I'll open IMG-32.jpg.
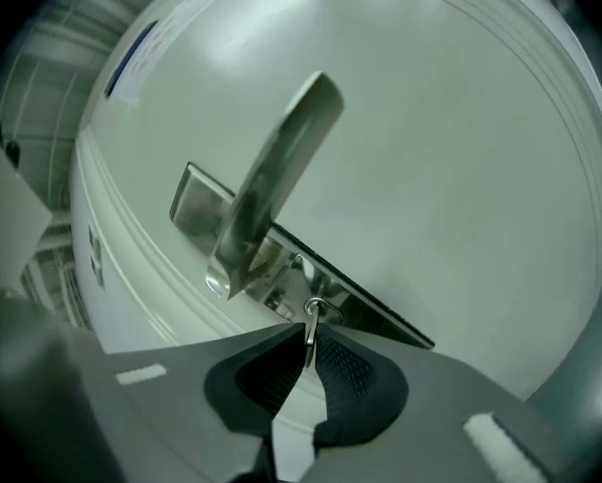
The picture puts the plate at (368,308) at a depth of 116 millimetres.
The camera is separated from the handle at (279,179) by 62 millimetres.
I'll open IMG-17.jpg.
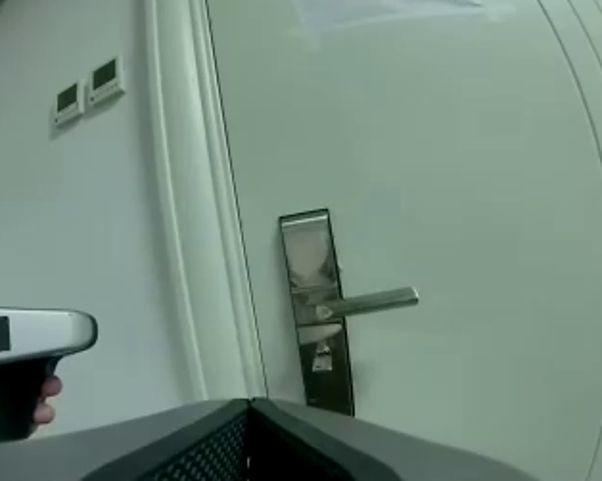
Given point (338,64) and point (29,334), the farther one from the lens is point (338,64).
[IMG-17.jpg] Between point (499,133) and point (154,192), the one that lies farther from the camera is point (154,192).
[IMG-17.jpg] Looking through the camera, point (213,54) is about 429 millimetres away.
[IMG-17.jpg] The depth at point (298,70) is 406 millimetres.
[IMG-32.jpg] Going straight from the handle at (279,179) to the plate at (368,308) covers 115 millimetres.
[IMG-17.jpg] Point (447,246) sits 373 millimetres from the camera.
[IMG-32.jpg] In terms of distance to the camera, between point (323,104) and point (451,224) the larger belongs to point (451,224).
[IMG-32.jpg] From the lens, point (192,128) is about 134 millimetres away.
